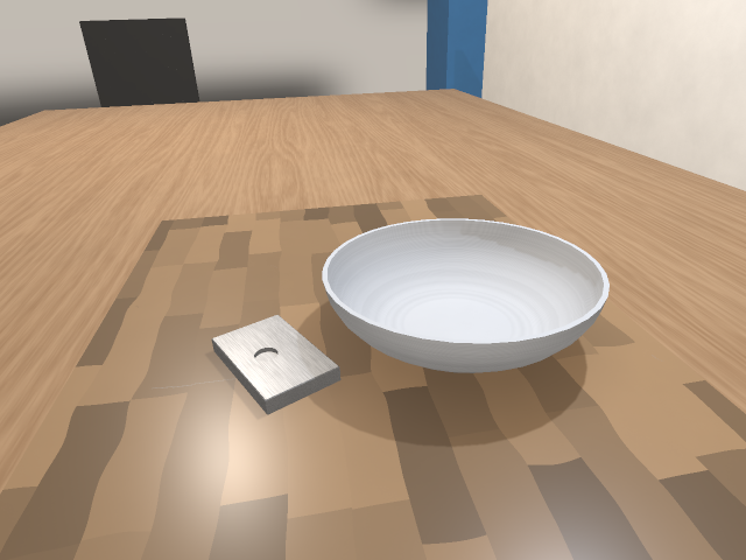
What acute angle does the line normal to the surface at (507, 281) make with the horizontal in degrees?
55
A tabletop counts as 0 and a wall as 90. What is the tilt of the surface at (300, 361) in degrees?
0
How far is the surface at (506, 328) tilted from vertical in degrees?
89
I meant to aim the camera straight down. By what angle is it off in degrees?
63
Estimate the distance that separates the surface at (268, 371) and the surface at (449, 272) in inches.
7
